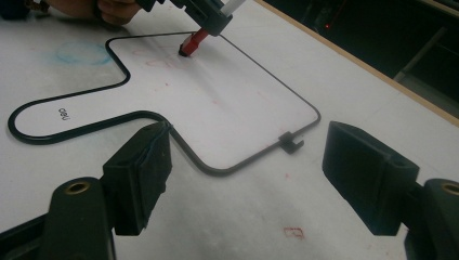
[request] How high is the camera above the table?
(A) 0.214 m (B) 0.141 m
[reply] B
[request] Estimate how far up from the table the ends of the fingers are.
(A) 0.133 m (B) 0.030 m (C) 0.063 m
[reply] C
